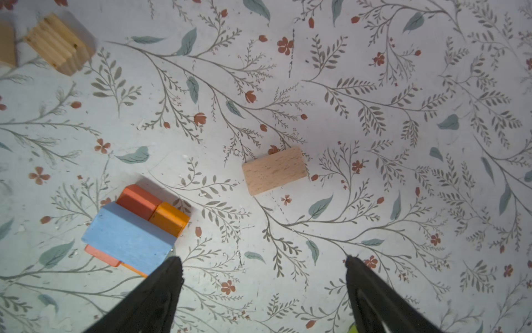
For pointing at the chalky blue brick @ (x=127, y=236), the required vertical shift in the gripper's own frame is down.
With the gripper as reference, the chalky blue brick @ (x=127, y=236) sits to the left.
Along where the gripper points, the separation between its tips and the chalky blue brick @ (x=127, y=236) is 44 millimetres.
